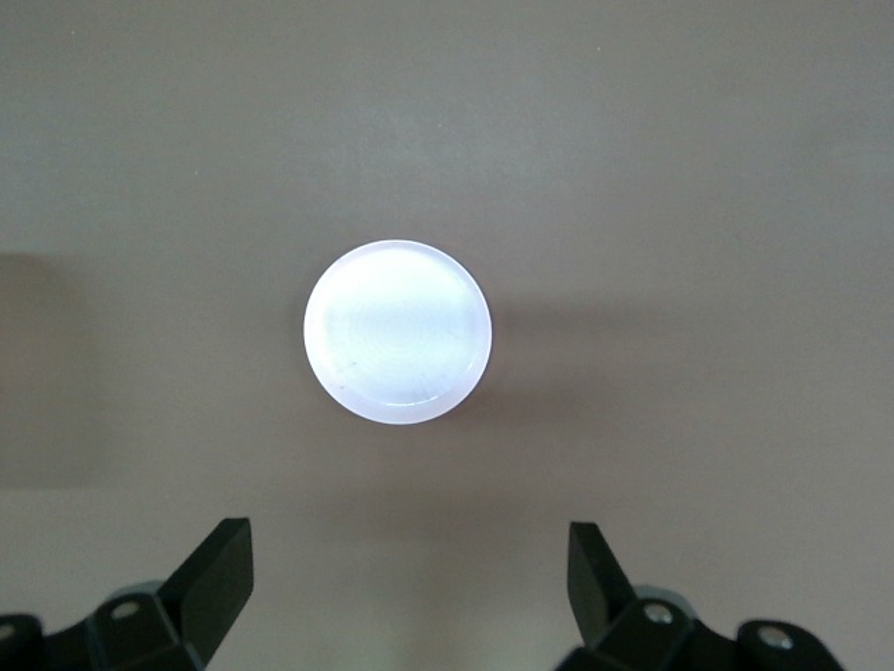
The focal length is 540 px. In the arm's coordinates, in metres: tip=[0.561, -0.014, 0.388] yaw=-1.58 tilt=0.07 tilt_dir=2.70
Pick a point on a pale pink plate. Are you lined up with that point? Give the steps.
Pale pink plate: at (398, 332)
Going straight down, the gripper lands at: (447, 327)
Error right in the image ≈ -0.049 m
Error up in the image ≈ -0.004 m
Image right, in the arm's axes = (cos(yaw), sin(yaw)) = (cos(-1.58), sin(-1.58)) = (-0.009, -1.000)
Image up, in the arm's axes = (-sin(yaw), cos(yaw)) = (1.000, -0.009)
Move = error right · image right + error up · image up = -0.049 · (-0.009, -1.000) + (-0.004) · (1.000, -0.009) = (-0.004, 0.049) m
New position = tip + move = (0.561, -0.014) + (-0.004, 0.049) = (0.557, 0.035) m
Distance to move = √((-0.004)² + 0.049²) = 0.049 m
Lined up (within 0.02 m)? 0.049 ≥ 0.02, so no
